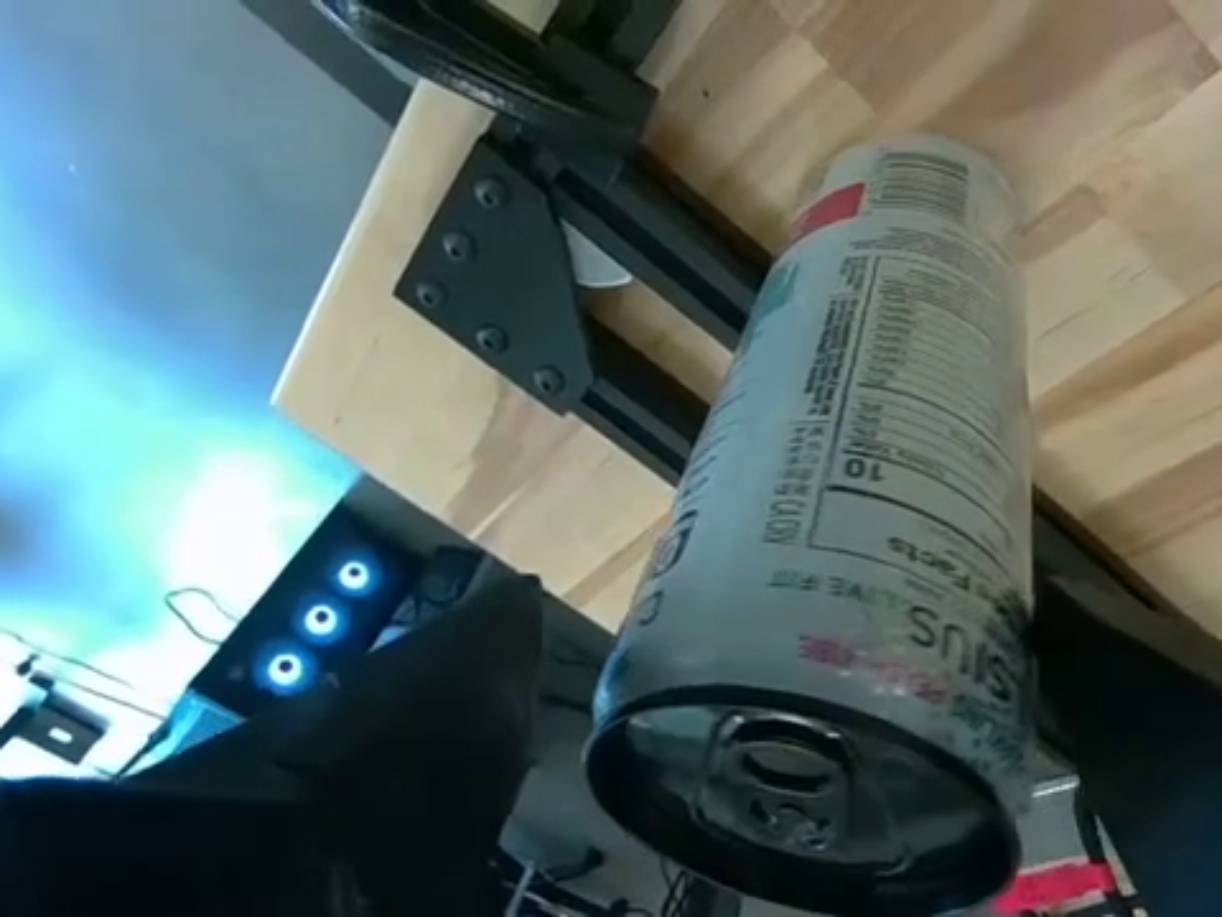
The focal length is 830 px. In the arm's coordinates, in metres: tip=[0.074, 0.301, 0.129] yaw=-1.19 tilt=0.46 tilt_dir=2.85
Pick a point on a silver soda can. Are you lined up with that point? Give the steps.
Silver soda can: pixel (877, 485)
Spot straight below the gripper: (793, 610)
Offset right in the image ≈ 0.007 m
Offset up in the image ≈ 0.013 m
Image right, in the arm's axes = (cos(yaw), sin(yaw)) = (cos(-1.19), sin(-1.19)) = (0.372, -0.928)
Image up, in the arm's axes = (-sin(yaw), cos(yaw)) = (0.928, 0.372)
Move = offset right · image right + offset up · image up = 0.007 · (0.372, -0.928) + 0.013 · (0.928, 0.372) = (0.015, -0.002) m
Goal = tip + move = (0.074, 0.301) + (0.015, -0.002) = (0.089, 0.299) m
Distance to move = √(0.015² + (-0.002)²) = 0.015 m
Lined up (within 0.02 m)? 0.015 < 0.02, so yes
